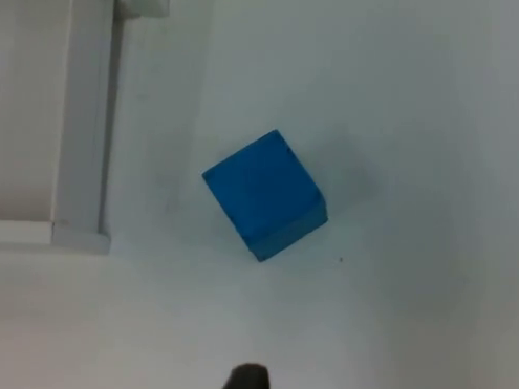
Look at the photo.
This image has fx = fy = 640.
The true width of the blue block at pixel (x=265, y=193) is 1.9 inches.
